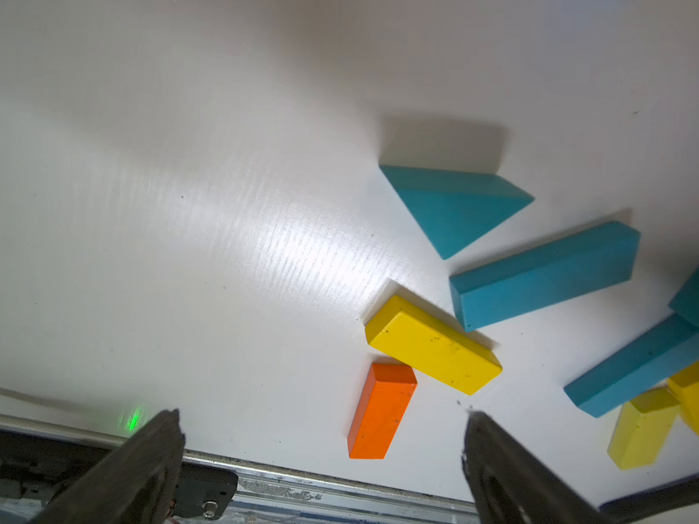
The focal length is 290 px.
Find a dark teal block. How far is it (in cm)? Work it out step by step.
Pixel: (584, 263)
Edge pixels: (538, 247), (557, 302)
Size in pixels = sqrt((557 - 538)^2 + (302 - 247)^2) = 58 px
Actual size: about 3.1 cm
Depth = focal length * actual size / size in pixels = 290 * 3.1 / 58 = 15.5 cm
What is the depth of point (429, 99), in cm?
12.2
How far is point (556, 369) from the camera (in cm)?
21.4
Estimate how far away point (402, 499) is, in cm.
30.0
